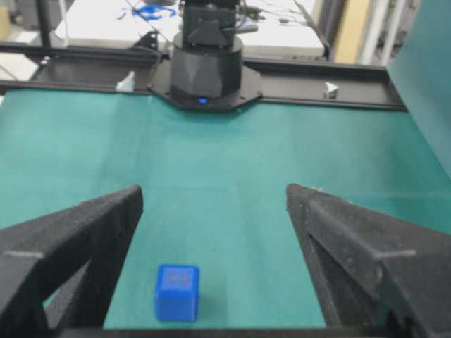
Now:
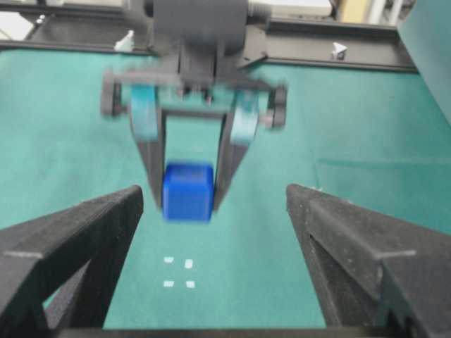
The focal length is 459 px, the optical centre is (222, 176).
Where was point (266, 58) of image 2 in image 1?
[261, 97]
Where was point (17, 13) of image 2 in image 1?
[23, 54]
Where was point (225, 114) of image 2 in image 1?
moved
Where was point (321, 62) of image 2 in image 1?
[314, 100]
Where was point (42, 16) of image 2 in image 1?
[47, 58]
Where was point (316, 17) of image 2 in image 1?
[309, 57]
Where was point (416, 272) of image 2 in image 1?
on the gripper
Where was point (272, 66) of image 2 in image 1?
[267, 105]
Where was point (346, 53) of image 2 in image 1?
[338, 93]
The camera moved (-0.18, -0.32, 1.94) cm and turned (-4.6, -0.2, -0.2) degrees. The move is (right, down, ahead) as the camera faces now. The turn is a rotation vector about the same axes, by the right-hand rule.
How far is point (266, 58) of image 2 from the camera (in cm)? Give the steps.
In image 1: (261, 97)
Lens distortion: small
Corrected for the turn = (261, 97) rotated by (4.6, 0.2, 0.2) degrees = (264, 59)
Disparity in x = 264 − 266 = -2 px, too small to triangulate
Depth by eye ≈ 74.0 cm
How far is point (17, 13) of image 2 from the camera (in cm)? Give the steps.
In image 1: (23, 54)
Lens distortion: small
Corrected for the turn = (23, 54) rotated by (4.6, 0.2, 0.2) degrees = (20, 13)
Disparity in x = 20 − 17 = 3 px, too small to triangulate
Depth by eye ≈ 82.1 cm
